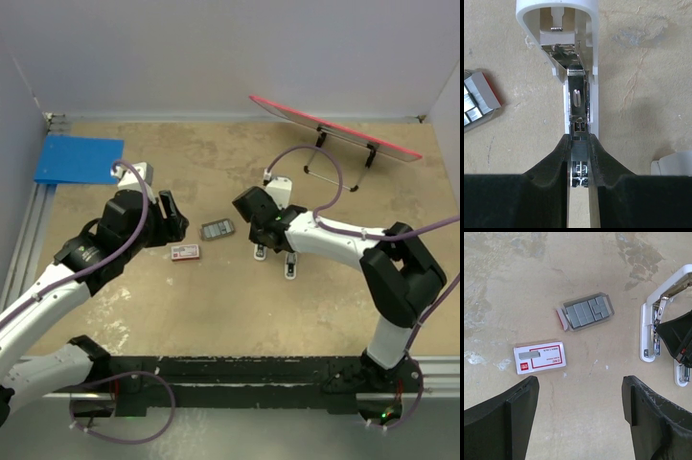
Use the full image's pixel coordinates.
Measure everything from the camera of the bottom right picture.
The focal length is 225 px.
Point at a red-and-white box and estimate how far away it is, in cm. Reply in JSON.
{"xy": [539, 358], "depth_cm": 30.9}
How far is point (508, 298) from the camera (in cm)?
31.6
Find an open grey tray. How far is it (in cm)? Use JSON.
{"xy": [587, 311], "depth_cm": 35.2}
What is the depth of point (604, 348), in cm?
36.8
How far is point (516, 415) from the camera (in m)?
0.103
